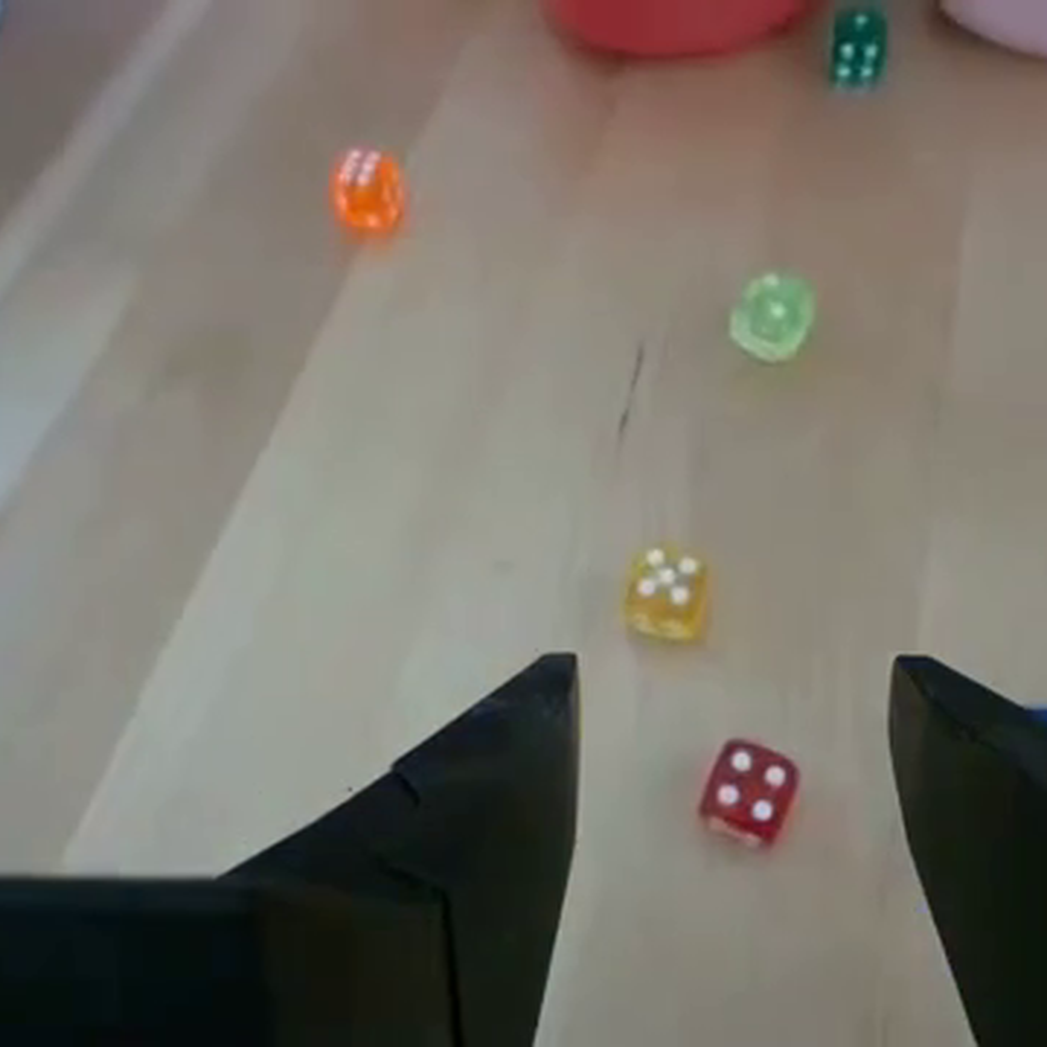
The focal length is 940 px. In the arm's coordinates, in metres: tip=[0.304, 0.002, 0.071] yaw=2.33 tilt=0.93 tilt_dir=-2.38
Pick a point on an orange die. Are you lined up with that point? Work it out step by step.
Orange die: at (370, 178)
Going straight down, the gripper lands at: (700, 850)
Offset right in the picture ≈ -0.075 m
Offset up in the picture ≈ 0.153 m
Picture right, in the arm's axes = (cos(yaw), sin(yaw)) = (cos(2.33), sin(2.33)) = (-0.688, 0.725)
Picture up, in the arm's axes = (-sin(yaw), cos(yaw)) = (-0.725, -0.688)
Move = offset right * picture right + offset up * picture up = -0.075 * (-0.688, 0.725) + 0.153 * (-0.725, -0.688) = (-0.059, -0.160) m
Target = tip + move = (0.304, 0.002) + (-0.059, -0.160) = (0.245, -0.158) m
Length of the move = sqrt((-0.059)^2 + (-0.160)^2) = 0.171 m
Lined up (within 0.02 m)? 0.171 >= 0.02, so no
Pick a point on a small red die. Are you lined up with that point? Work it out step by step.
Small red die: at (751, 789)
Going straight down, the gripper lands at: (700, 850)
Offset right in the picture ≈ 0.010 m
Offset up in the picture ≈ 0.009 m
Picture right, in the arm's axes = (cos(yaw), sin(yaw)) = (cos(2.33), sin(2.33)) = (-0.688, 0.725)
Picture up, in the arm's axes = (-sin(yaw), cos(yaw)) = (-0.725, -0.688)
Move = offset right * picture right + offset up * picture up = 0.010 * (-0.688, 0.725) + 0.009 * (-0.725, -0.688) = (-0.013, 0.001) m
Target = tip + move = (0.304, 0.002) + (-0.013, 0.001) = (0.291, 0.003) m
Length of the move = sqrt((-0.013)^2 + 0.001^2) = 0.013 m
Lined up (within 0.02 m)? 0.013 < 0.02, so yes
